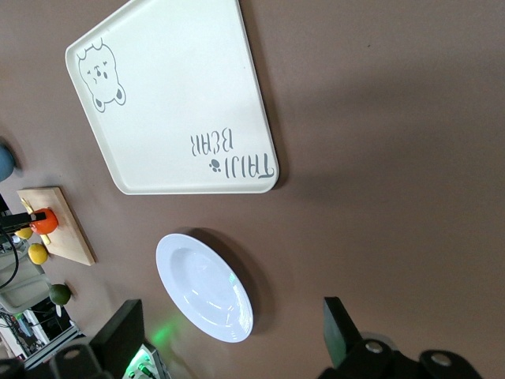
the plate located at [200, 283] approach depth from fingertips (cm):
38
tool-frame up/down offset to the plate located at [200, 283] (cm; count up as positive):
-16
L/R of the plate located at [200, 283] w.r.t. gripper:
left
